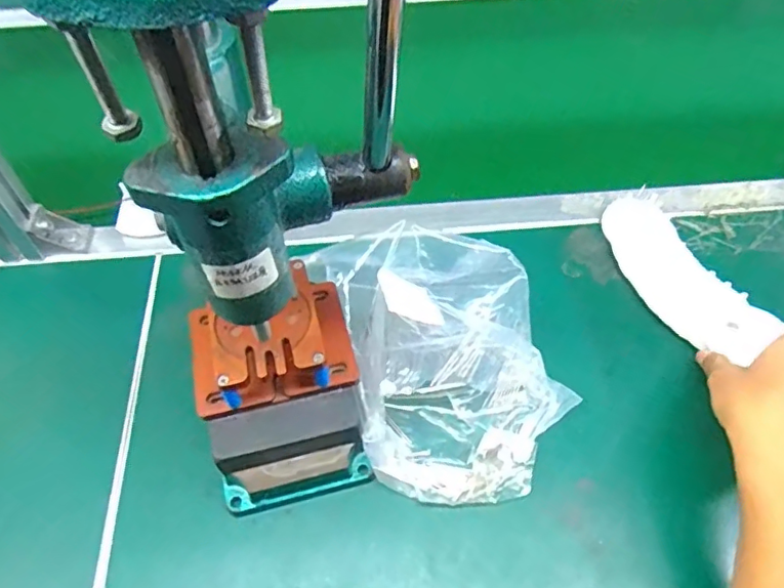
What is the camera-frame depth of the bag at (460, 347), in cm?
45.1
